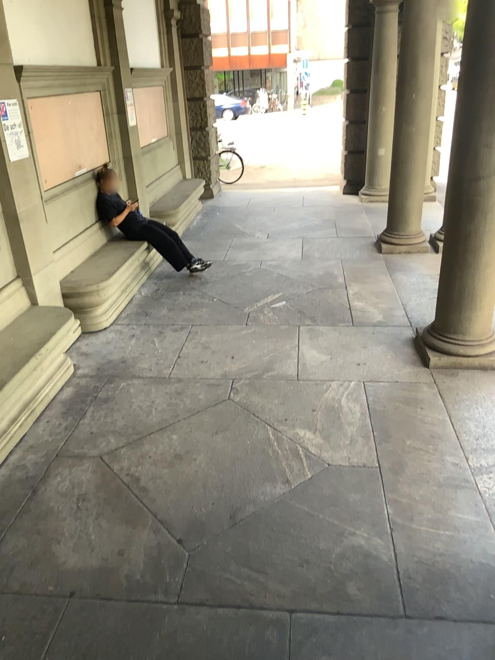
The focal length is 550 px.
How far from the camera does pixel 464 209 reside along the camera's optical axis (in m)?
3.83

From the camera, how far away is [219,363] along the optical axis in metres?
4.44

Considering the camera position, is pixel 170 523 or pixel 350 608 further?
pixel 170 523

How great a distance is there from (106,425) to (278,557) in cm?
159

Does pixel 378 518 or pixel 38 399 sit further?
pixel 38 399

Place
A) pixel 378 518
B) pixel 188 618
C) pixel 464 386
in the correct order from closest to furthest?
pixel 188 618 < pixel 378 518 < pixel 464 386

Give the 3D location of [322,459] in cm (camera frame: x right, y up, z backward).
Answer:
(45, -82, -329)

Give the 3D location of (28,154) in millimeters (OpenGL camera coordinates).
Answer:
(-1663, 1282, -4184)

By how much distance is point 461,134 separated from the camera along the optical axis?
3721mm

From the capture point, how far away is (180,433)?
3.58 metres

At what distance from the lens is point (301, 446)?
341 cm

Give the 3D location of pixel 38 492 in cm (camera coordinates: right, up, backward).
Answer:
(-118, -96, -310)

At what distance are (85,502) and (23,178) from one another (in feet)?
8.17

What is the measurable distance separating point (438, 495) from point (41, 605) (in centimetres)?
204

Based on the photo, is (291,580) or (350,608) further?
(291,580)

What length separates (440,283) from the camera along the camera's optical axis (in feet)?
13.5

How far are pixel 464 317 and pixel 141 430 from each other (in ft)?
8.13

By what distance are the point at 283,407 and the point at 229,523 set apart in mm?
1142

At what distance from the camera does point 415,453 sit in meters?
3.29

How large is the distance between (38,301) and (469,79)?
3.62 meters

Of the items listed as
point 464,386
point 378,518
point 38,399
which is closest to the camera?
point 378,518

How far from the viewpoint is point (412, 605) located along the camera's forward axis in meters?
2.35

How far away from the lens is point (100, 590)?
2.48 m
